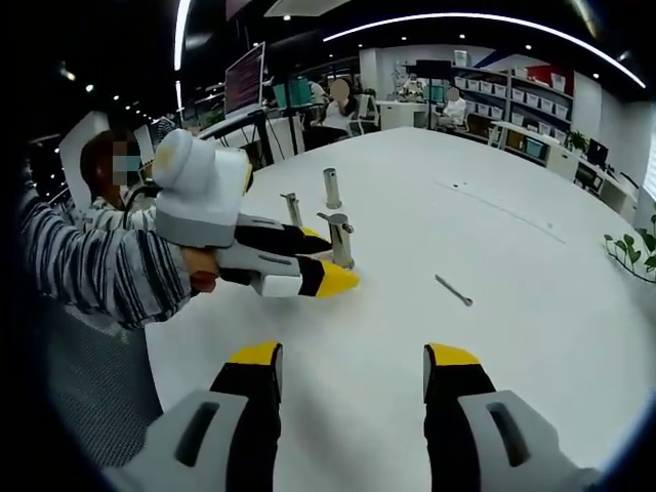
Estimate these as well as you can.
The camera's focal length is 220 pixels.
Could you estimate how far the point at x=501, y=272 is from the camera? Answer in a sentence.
It's 21.4 cm away.
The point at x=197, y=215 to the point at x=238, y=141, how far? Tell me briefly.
Roughly 194.7 cm in a straight line.
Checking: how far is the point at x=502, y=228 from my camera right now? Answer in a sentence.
I'd say 27.7 cm.
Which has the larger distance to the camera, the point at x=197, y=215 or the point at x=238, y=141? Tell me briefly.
Probably the point at x=238, y=141.
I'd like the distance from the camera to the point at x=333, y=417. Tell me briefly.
Around 12.9 cm.
